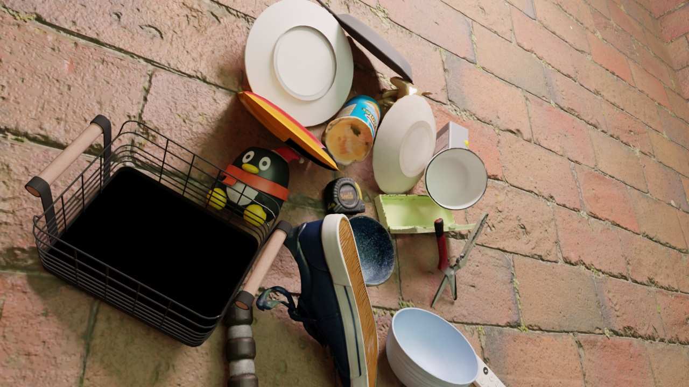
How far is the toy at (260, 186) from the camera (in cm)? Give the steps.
Edge pixels: (285, 146), (250, 224)
Actual size ≈ 12.0 cm
Size in the image = √((285 - 250)² + (224 - 146)²) = 85 px
Focal length ≈ 490 px
Depth = focal length × actual size / size in the image = 490 × 12.0 / 85 = 69.2 cm
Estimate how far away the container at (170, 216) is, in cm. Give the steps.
Edge pixels: (26, 182), (236, 297)
Actual size ≈ 26.9 cm
Size in the image = √((236 - 26)² + (297 - 182)²) = 239 px
Depth = focal length × actual size / size in the image = 490 × 26.9 / 239 = 55.2 cm
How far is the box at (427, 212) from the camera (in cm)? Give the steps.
Edge pixels: (381, 224), (475, 224)
Actual size ≈ 17.3 cm
Size in the image = 475 - 381 = 94 px
Depth = focal length × actual size / size in the image = 490 × 17.3 / 94 = 90.2 cm
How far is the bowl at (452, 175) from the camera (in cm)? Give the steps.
Edge pixels: (424, 178), (487, 178)
Actual size ≈ 11.8 cm
Size in the image = 487 - 424 = 63 px
Depth = focal length × actual size / size in the image = 490 × 11.8 / 63 = 91.8 cm
